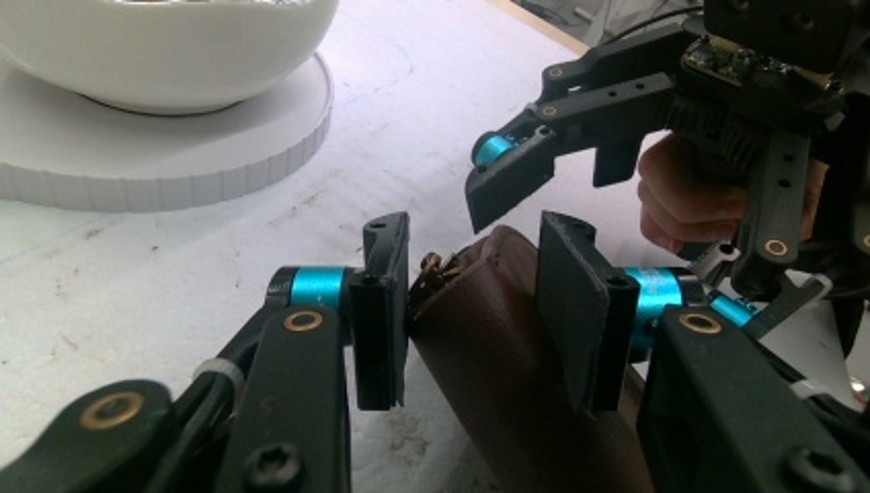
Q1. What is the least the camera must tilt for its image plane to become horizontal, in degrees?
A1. 46°.

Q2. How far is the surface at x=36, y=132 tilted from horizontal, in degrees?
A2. 0°.

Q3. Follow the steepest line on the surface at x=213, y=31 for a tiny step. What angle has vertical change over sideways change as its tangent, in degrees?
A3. 82°.

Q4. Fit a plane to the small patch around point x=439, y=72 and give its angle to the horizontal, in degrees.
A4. 0°.

